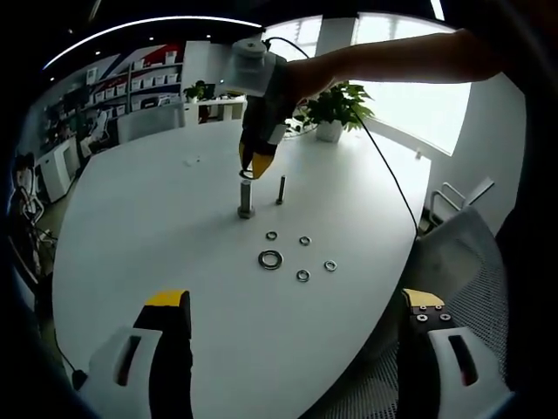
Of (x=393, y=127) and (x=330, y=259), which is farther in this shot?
(x=393, y=127)

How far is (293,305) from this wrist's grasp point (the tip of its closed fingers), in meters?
0.107

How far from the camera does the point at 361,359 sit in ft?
0.504

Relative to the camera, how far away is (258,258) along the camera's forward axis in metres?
0.257

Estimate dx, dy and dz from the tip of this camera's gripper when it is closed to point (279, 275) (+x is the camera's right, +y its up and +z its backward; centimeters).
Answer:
(-1.7, -2.5, -12.6)

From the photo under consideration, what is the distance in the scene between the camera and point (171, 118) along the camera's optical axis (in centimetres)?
79.8

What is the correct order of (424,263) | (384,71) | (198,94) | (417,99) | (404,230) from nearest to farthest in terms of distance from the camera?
(384,71)
(424,263)
(404,230)
(417,99)
(198,94)

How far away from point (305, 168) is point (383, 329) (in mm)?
465

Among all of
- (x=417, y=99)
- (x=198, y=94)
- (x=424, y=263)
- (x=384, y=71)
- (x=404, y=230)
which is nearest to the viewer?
(x=384, y=71)

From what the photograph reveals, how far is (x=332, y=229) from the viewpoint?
1.103ft

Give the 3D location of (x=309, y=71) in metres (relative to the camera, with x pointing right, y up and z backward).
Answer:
(0.027, 0.185, -0.186)

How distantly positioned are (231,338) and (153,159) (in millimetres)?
607

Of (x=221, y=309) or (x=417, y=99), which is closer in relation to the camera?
(x=221, y=309)

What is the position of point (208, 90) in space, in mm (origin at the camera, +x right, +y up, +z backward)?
(-1467, 2255, -2580)

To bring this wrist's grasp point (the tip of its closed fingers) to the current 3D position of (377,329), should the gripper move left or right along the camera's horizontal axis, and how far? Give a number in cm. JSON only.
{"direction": "right", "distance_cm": 11.1}

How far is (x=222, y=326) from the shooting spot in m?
0.169

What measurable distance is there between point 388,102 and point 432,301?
105.20 inches

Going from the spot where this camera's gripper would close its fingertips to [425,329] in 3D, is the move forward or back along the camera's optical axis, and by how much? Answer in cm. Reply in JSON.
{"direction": "back", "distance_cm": 5.8}

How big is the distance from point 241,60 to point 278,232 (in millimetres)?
259

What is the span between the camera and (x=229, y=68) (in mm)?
156

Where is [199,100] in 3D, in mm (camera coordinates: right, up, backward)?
(-1367, 1719, -2176)

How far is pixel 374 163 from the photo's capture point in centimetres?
74.4

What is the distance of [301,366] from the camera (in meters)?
0.147

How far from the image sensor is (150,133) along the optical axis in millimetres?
754

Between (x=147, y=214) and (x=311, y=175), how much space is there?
16.64 inches

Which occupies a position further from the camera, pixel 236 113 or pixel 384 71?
pixel 236 113

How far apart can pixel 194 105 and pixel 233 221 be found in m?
2.498
